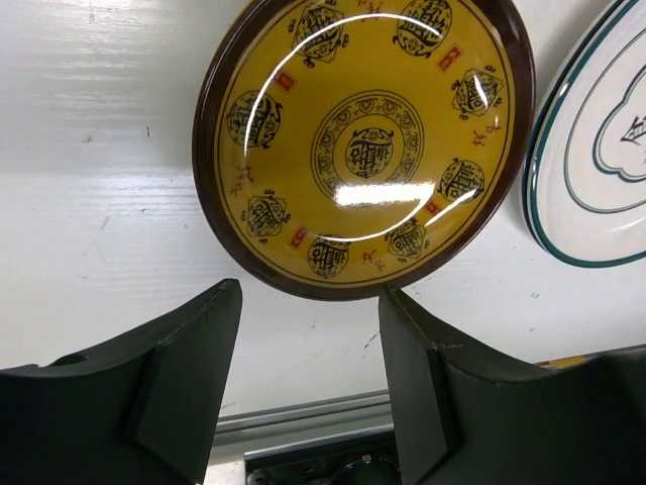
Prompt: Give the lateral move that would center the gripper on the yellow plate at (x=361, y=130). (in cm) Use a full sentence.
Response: The lateral offset of the yellow plate at (x=361, y=130) from the gripper fingertips is 2.2 cm to the right.

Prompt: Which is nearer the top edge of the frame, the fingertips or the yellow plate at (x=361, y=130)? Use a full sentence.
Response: The yellow plate at (x=361, y=130) is closer to the top edge than the fingertips.

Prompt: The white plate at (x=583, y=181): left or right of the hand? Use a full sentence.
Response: Relative to the gripper, the white plate at (x=583, y=181) is on the right.

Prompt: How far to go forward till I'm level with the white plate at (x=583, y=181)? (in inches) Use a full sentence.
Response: In the pointing direction, the distance still to close between the jaws and the white plate at (x=583, y=181) is 3.7 in.

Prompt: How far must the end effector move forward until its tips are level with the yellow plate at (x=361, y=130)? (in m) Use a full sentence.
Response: The gripper's remaining advance to be level with the yellow plate at (x=361, y=130) is 0.065 m.

